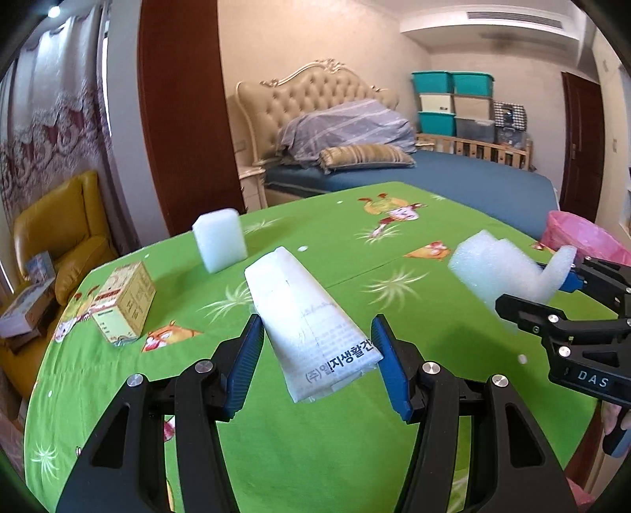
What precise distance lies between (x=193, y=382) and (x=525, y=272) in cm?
19.5

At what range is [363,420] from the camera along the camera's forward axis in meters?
0.133

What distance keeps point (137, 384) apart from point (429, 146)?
142.24 inches

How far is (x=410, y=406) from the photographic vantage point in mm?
60

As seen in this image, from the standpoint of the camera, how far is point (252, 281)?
13.1 centimetres

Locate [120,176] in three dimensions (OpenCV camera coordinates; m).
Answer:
(-1.166, -0.500, 1.024)

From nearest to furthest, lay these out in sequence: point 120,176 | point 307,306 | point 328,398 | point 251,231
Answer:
point 307,306 < point 328,398 < point 251,231 < point 120,176

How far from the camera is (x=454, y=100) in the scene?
2.340 m

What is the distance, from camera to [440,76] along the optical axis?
7.417ft

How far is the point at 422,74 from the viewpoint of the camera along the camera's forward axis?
2.429 meters

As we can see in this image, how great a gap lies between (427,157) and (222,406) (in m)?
2.066

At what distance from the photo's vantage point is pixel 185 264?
0.337m

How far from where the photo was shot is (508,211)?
70.0 centimetres

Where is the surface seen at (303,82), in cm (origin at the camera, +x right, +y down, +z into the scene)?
(-12.5, -159.9, 175.2)

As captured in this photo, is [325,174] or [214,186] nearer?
[214,186]

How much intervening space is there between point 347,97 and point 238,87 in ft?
3.713

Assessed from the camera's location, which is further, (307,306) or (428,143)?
(428,143)

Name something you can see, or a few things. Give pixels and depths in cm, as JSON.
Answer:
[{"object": "white printed packet", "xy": [311, 323], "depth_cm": 10.4}, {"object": "tabletop", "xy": [394, 453], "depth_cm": 10.8}]
